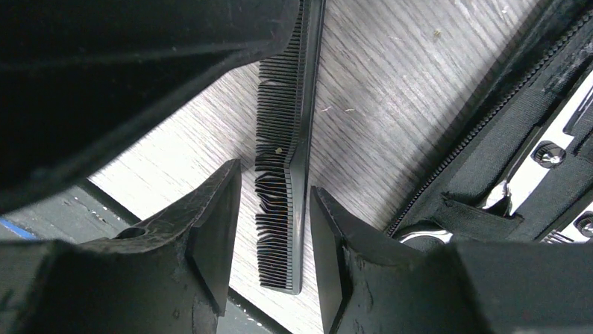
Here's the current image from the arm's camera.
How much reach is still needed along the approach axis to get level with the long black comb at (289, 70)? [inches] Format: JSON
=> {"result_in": 1.0}
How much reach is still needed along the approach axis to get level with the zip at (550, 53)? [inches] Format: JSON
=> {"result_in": 0.4}
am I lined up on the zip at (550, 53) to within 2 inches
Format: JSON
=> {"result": false}
